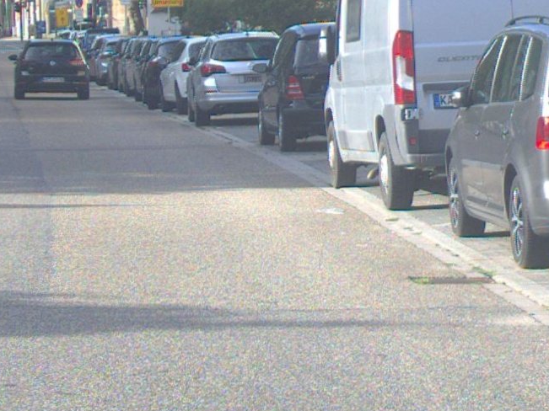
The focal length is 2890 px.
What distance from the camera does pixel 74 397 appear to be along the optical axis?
39.7ft

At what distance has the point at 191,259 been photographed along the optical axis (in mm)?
19515

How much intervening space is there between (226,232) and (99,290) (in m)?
5.09

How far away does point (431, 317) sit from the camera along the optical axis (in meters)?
15.8

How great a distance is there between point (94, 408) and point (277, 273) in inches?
263

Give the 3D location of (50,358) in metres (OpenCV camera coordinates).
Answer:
(-1.05, 0.71, 13.51)

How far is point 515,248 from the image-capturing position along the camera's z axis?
20.5 m

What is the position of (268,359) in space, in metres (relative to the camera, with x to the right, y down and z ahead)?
(-0.03, 0.72, 13.65)

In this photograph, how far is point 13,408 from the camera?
1189cm

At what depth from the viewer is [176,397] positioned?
40.2 feet

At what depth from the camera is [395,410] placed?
39.3 feet

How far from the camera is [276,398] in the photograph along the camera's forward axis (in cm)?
1227

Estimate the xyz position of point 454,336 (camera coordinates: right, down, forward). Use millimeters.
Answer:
(921, 667, 14860)

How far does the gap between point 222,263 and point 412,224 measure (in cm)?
396

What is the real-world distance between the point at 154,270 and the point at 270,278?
983 millimetres

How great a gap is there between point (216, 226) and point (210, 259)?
3.39 meters

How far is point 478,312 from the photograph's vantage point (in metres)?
16.0

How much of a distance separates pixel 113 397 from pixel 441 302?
4938 millimetres
